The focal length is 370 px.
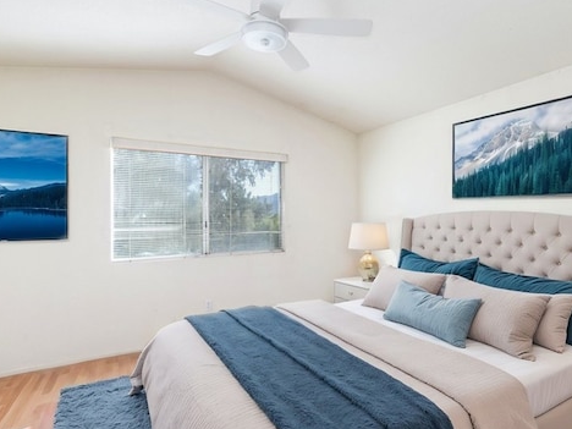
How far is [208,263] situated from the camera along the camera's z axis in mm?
3973

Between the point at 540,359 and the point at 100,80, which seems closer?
the point at 540,359

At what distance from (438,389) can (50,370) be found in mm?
3230

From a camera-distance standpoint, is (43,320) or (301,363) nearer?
(301,363)

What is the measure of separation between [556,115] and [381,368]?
2.19 m

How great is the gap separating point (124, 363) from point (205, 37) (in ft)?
9.40

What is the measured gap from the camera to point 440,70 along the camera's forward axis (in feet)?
9.38

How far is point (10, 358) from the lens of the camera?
10.8ft

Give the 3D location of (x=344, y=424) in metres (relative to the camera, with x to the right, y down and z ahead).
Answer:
(0.22, 0.78, 1.35)

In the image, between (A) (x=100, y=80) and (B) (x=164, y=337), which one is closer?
(B) (x=164, y=337)

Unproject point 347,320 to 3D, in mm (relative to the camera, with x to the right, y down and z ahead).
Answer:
(444, 754, 2585)

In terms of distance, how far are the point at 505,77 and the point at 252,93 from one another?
253cm

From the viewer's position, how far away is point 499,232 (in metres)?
2.79

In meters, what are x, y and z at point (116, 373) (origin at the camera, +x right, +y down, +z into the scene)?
(-1.38, 1.31, 3.21)

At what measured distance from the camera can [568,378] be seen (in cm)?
188

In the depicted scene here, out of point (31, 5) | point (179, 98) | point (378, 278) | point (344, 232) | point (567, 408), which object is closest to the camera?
point (567, 408)

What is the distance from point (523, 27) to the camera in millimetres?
2180

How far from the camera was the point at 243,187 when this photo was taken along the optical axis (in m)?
4.20

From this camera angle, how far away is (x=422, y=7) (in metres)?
2.23

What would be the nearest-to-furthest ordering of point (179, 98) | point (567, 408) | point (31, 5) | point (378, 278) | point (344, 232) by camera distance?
point (567, 408)
point (31, 5)
point (378, 278)
point (179, 98)
point (344, 232)

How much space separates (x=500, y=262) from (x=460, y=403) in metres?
1.65

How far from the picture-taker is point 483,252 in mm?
2898

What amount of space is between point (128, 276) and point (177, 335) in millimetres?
1482
